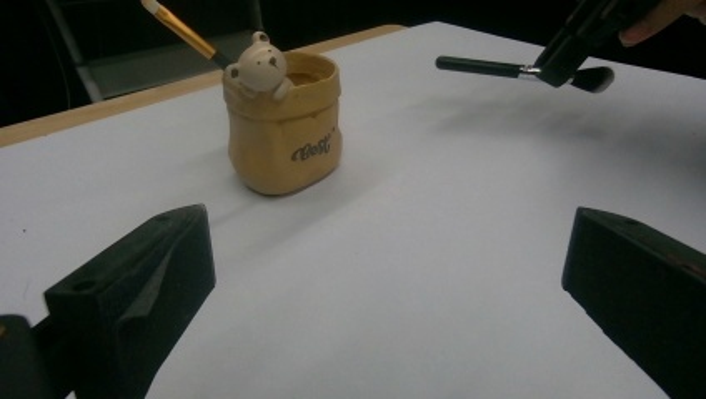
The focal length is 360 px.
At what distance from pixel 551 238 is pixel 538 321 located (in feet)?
0.22

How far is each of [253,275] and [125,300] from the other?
14.9 centimetres

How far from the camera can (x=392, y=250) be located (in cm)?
22.0

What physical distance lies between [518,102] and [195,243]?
0.39 m

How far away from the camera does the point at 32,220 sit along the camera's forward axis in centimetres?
23.9

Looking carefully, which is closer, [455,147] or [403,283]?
[403,283]

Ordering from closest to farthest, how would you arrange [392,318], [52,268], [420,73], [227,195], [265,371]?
[265,371], [392,318], [52,268], [227,195], [420,73]

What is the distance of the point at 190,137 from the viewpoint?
1.065 feet

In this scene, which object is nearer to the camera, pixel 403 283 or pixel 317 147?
pixel 403 283

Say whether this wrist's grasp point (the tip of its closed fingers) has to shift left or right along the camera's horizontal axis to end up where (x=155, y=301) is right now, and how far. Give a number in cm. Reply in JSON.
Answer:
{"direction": "left", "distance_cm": 4.6}

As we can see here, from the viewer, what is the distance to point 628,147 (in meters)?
0.31

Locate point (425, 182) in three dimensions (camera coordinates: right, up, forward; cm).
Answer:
(5.4, 1.4, 27.3)

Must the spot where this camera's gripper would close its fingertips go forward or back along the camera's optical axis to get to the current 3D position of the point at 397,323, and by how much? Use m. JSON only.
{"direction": "forward", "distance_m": 0.068}

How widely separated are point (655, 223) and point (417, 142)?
179mm

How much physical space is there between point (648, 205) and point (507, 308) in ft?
0.51

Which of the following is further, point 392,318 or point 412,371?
point 392,318

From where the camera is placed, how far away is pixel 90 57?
53.55 inches

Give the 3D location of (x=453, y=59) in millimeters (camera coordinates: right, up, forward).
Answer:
(92, 131, 333)

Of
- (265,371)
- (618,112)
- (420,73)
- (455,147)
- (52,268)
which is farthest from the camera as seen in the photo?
(420,73)

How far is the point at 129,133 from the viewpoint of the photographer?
32.9cm

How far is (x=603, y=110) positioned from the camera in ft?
1.21

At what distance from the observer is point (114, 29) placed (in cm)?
136.8

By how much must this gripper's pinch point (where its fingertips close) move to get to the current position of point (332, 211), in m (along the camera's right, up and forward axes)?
(-0.024, 0.000, 0.133)

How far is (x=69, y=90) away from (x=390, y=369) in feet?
5.64

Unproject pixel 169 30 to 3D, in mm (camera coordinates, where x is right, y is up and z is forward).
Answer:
(-772, 710, 1497)

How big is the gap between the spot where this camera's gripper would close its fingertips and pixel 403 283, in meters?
0.10

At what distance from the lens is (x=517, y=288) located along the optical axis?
0.20 metres
